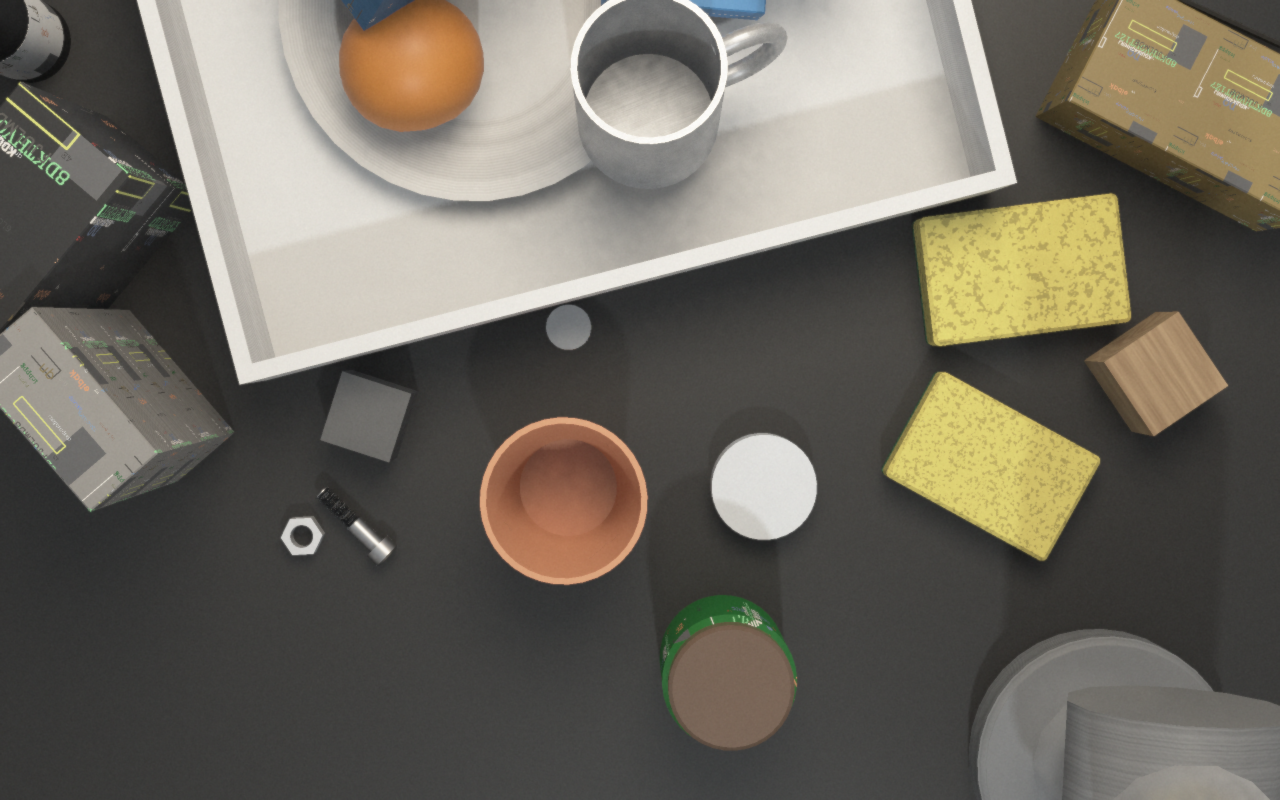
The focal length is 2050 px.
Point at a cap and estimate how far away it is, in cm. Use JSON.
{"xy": [763, 486], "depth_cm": 107.9}
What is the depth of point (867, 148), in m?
1.090
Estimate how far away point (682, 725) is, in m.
1.005
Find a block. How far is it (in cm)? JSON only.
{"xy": [1156, 373], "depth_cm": 105.2}
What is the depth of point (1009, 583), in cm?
110.2
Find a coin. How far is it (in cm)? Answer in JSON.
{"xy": [568, 327], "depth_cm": 109.3}
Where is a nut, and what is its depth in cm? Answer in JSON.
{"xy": [294, 544], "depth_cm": 109.0}
